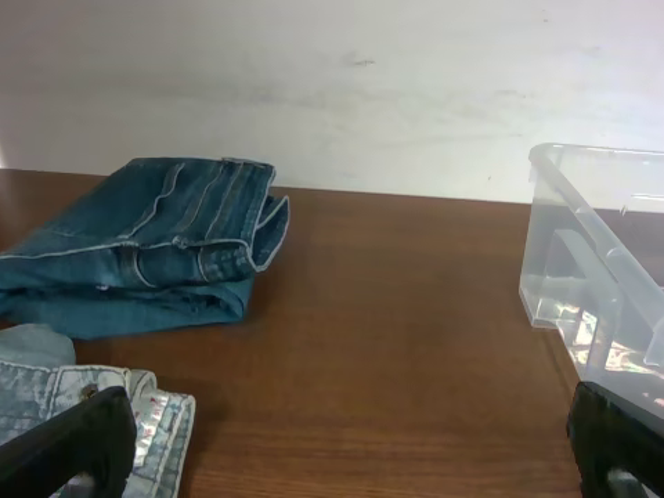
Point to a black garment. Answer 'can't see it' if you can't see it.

can't see it

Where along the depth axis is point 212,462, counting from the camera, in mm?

272

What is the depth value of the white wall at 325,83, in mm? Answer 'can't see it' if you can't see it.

562

